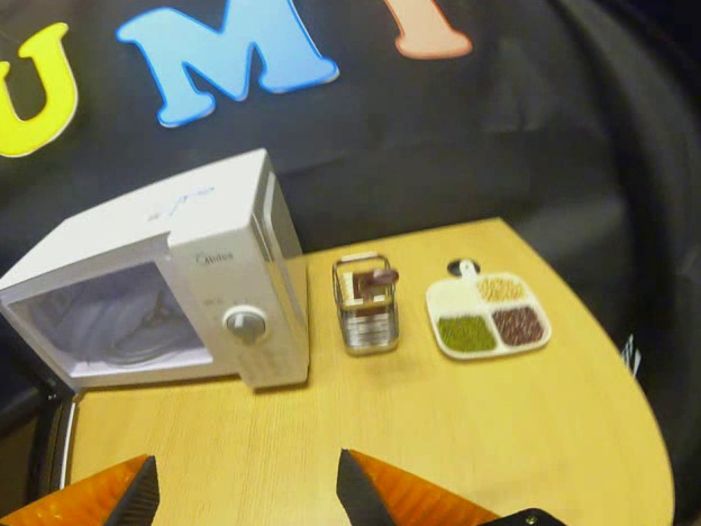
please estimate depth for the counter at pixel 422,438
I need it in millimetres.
That's 320 millimetres.
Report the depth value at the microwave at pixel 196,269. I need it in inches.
Maybe 11.9 inches.
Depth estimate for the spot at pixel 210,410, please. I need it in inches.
Its depth is about 14.7 inches.
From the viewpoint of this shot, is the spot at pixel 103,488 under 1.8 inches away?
No.
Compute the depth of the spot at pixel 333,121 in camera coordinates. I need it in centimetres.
Approximately 58.4 centimetres.
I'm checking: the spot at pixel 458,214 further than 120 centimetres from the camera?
No.
